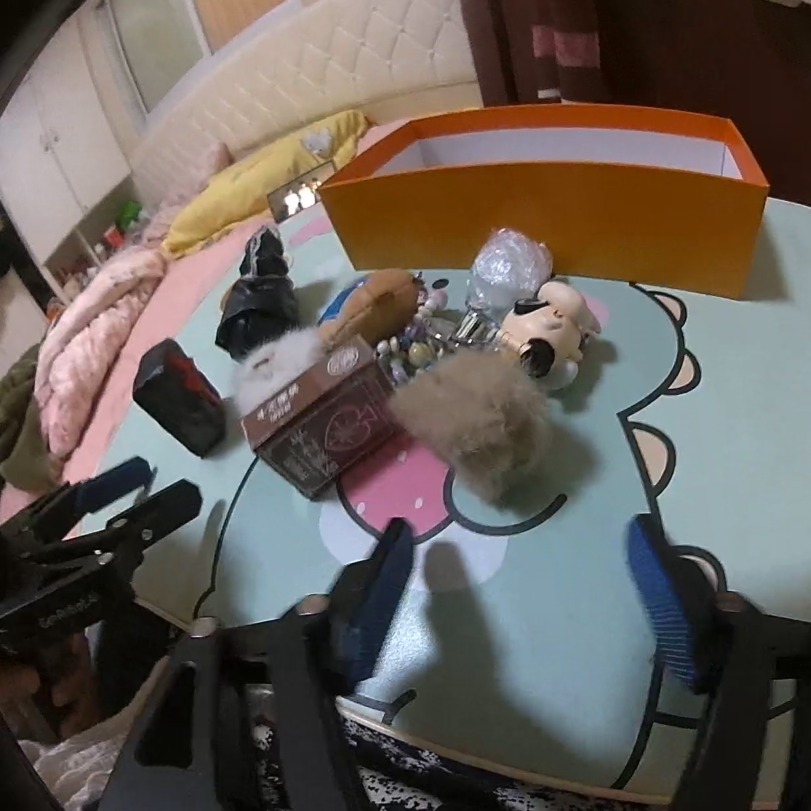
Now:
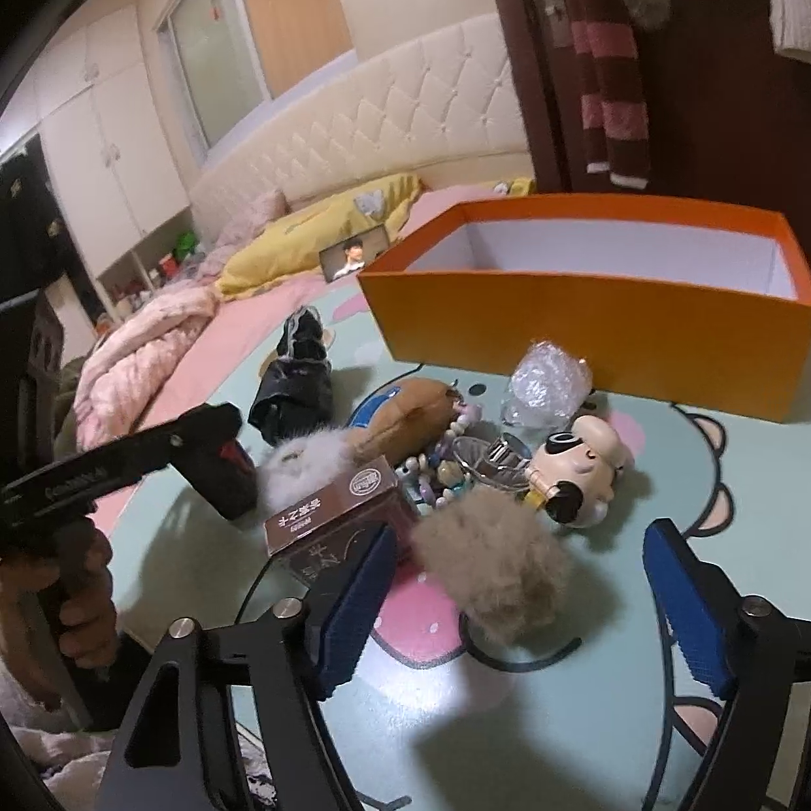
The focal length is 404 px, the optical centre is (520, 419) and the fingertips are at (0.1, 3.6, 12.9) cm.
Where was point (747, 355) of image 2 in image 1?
[698, 232]
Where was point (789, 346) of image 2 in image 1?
[741, 226]
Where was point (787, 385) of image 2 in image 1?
[741, 264]
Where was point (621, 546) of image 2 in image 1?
[594, 407]
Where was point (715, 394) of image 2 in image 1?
[673, 273]
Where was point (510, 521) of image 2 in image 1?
[487, 369]
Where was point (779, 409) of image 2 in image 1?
[735, 287]
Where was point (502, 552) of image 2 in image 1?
[483, 392]
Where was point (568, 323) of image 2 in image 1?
[526, 212]
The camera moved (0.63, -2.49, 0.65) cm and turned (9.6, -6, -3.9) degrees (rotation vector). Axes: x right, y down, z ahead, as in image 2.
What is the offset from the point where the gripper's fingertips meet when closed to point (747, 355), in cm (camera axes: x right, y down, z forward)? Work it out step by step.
Same point in image 1: (698, 232)
Lens distortion: too large to triangulate
Depth by eye ≈ 15.3 cm
Right of the camera ≈ 9.8 cm
Down from the camera ≈ -2.8 cm
From the fingertips = (right, down, depth) - fingertips = (9.8, -2.8, 15.3) - (0.1, 3.6, 12.9) = (9.7, -6.4, 2.4) cm
If I closed now, would that point be between the fingertips? no
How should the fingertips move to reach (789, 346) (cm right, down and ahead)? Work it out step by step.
Same point in image 1: (741, 226)
Lens distortion: too large to triangulate
Depth by eye ≈ 13.9 cm
Right of the camera ≈ 11.3 cm
Down from the camera ≈ -3.1 cm
From the fingertips = (right, down, depth) - fingertips = (11.3, -3.1, 13.9) - (0.1, 3.6, 12.9) = (11.2, -6.7, 1.0) cm
If I closed now, would that point be between the fingertips? no
